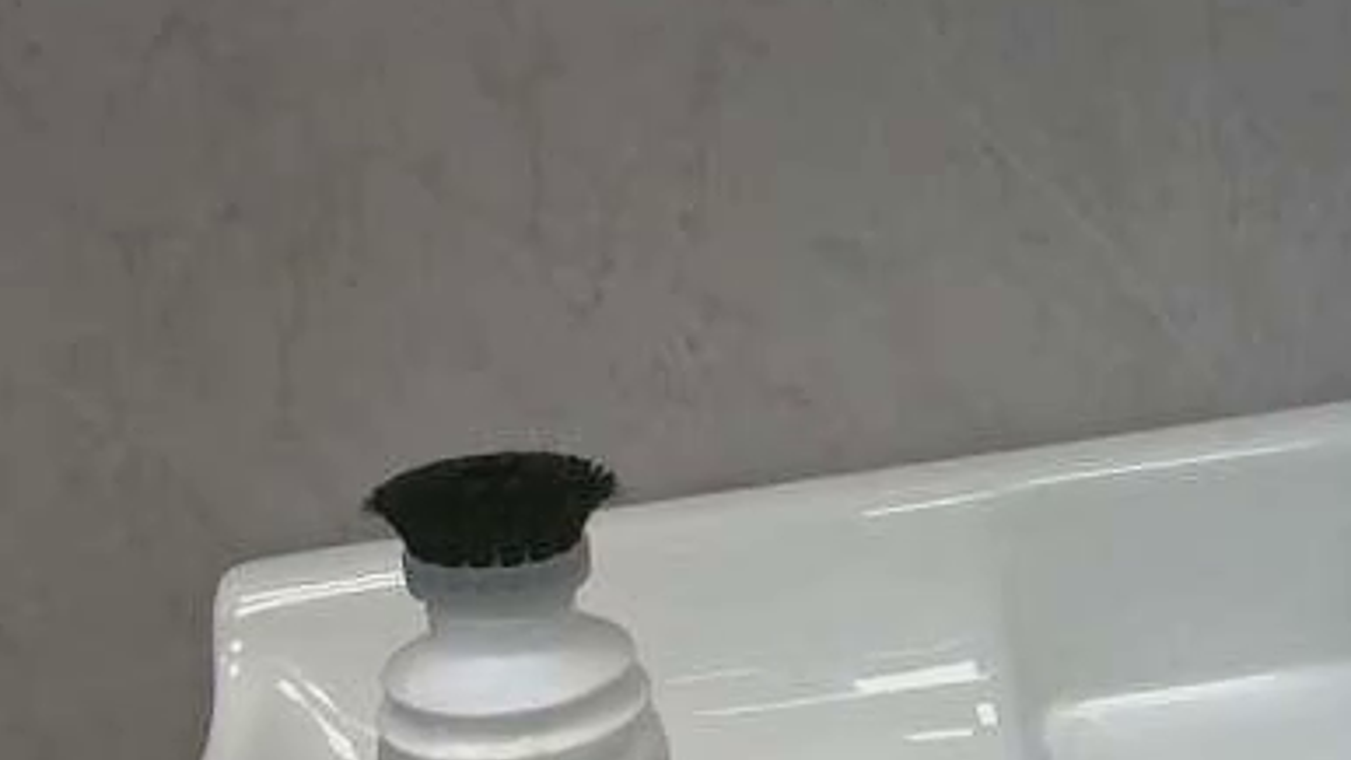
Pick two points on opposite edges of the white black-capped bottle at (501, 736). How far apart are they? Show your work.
Actual size: about 4.1 cm
Opposite edges: (375, 740), (662, 732)
Size in pixels = sqrt((662 - 375)^2 + (740 - 732)^2) = 287 px
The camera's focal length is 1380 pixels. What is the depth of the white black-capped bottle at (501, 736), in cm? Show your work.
Distance = focal length * actual size / size in pixels = 1380 * 4.1 / 287 = 19.7 cm
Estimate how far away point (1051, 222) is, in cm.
36.6
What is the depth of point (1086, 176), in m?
0.361
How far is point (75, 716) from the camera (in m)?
0.437
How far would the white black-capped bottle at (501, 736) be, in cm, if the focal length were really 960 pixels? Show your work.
Distance = focal length * actual size / size in pixels = 960 * 4.1 / 287 = 13.7 cm
